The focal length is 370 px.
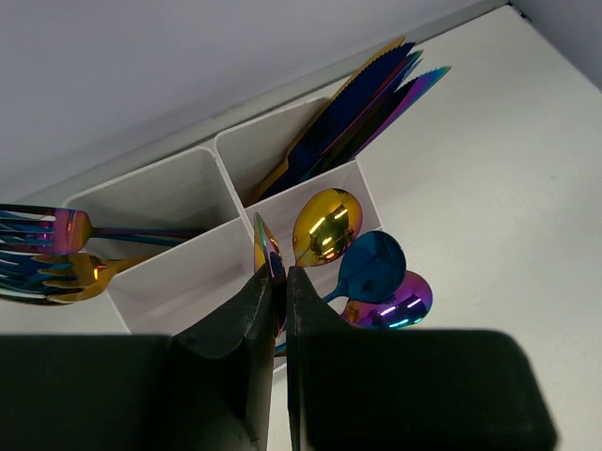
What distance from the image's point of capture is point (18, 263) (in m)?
0.168

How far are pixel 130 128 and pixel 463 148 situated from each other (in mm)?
366

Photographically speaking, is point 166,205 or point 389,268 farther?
point 166,205

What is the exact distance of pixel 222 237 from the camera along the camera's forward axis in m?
0.249

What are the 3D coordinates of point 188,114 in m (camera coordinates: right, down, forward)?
(-0.113, -0.122, 0.382)

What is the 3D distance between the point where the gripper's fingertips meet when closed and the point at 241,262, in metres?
0.164

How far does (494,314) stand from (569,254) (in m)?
0.124

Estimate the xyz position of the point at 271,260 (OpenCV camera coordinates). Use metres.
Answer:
(-0.010, 0.011, 0.139)

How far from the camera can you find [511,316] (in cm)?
36.5

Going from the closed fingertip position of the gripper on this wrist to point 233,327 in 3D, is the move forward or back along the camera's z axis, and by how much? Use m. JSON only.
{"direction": "back", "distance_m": 0.065}

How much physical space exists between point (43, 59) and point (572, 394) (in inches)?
20.57

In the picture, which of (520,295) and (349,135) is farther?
(520,295)

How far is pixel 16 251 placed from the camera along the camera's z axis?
0.168 meters

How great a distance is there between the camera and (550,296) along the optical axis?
0.379 meters

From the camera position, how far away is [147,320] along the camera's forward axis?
26.9cm

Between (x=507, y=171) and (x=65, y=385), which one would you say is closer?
(x=65, y=385)

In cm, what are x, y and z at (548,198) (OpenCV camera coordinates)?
(29.3, -3.8, 42.4)

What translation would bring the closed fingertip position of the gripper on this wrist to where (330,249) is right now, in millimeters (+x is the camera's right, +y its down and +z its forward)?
(26, -5, 84)

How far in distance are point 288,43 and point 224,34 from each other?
3.25 inches

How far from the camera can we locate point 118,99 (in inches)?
12.32

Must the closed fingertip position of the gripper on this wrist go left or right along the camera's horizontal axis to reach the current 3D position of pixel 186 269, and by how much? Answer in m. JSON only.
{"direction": "left", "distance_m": 0.073}

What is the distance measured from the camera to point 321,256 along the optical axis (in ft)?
0.769

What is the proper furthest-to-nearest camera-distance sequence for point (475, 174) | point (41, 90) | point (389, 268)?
point (475, 174), point (41, 90), point (389, 268)

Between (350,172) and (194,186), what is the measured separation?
11.5cm

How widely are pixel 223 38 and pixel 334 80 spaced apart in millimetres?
163

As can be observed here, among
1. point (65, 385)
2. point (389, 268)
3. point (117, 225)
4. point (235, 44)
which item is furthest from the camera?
point (235, 44)

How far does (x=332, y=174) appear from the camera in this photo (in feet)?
0.883
